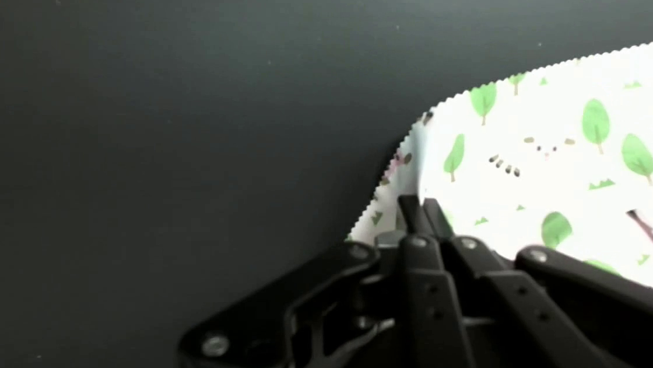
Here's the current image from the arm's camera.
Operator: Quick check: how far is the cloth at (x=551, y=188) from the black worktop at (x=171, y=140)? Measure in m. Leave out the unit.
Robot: 0.177
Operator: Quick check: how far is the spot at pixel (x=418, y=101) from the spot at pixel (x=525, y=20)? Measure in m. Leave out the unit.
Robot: 0.059
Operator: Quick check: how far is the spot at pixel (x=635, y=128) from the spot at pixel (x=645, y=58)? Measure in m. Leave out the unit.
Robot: 0.031
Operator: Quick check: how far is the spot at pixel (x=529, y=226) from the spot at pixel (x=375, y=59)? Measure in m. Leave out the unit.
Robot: 0.103
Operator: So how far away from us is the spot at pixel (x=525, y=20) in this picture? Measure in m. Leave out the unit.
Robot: 0.189
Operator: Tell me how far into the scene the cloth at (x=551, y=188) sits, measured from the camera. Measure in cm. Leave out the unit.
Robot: 18.9
